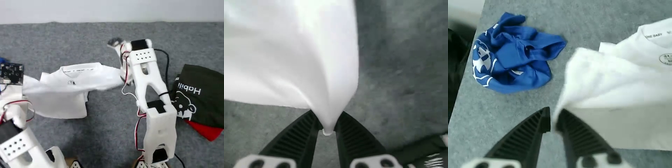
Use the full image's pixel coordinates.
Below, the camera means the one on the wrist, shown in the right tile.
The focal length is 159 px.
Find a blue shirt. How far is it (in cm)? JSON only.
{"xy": [511, 55], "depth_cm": 29.3}
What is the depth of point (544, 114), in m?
0.121
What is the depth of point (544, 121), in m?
0.118
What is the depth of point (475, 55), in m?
0.293
